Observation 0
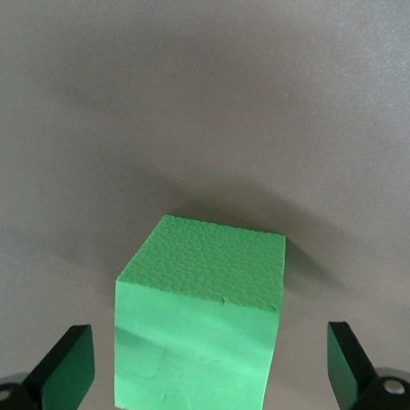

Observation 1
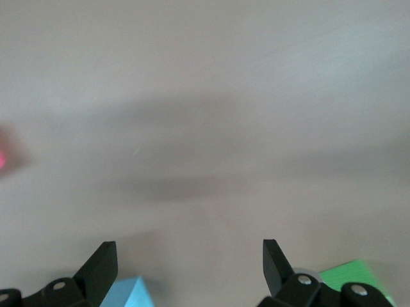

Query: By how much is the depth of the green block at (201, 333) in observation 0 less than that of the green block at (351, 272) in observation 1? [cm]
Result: 16.6 cm.
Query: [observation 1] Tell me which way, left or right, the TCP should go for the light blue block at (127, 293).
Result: Left.
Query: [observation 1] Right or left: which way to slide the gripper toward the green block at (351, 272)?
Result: Right.
